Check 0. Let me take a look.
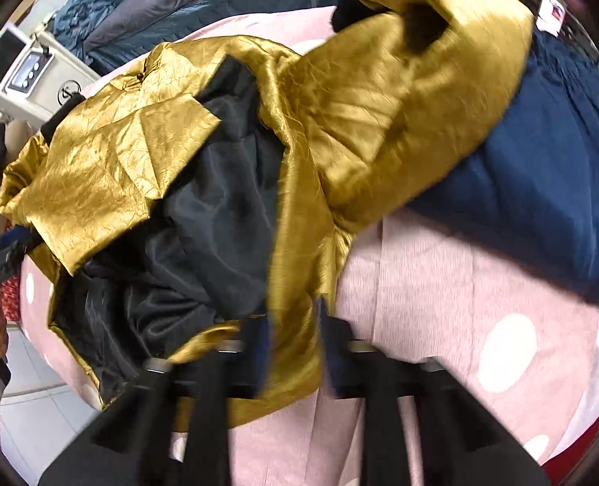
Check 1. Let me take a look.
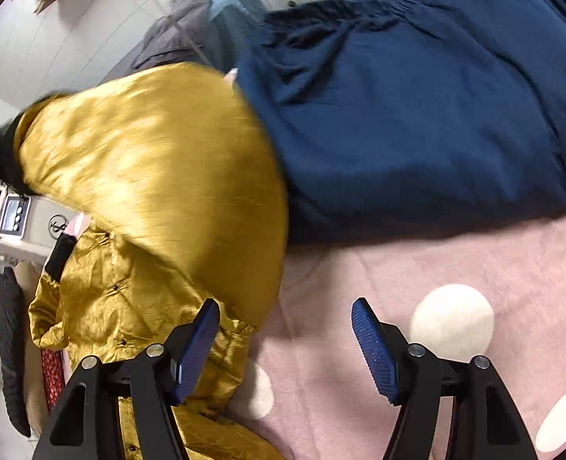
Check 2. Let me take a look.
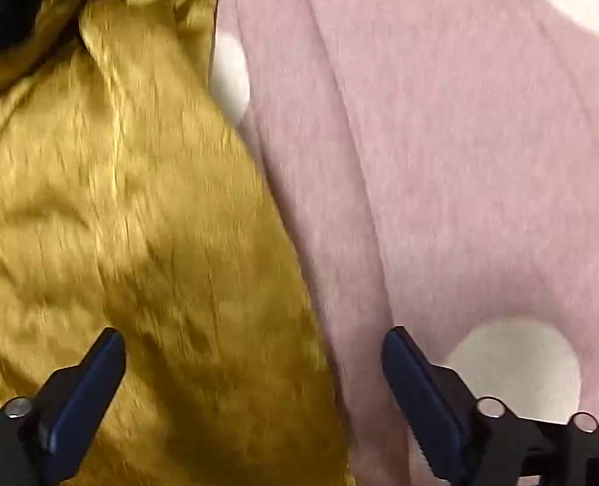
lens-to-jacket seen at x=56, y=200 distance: 15.8 cm
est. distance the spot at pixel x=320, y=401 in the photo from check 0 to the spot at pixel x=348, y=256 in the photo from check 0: 11.4 cm
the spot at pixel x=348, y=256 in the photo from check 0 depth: 16.7 cm
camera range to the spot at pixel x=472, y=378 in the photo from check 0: 12.8 cm
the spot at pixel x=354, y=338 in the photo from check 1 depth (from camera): 17.3 cm
